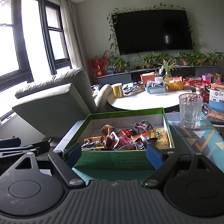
the surface at 95,43 camera distance: 244.2 cm
the surface at 82,174 observed depth: 30.9 cm
the surface at 217,76 range from camera: 189.2 cm
camera-to-teal patterned cloth seen at 204,137 distance: 31.7 cm
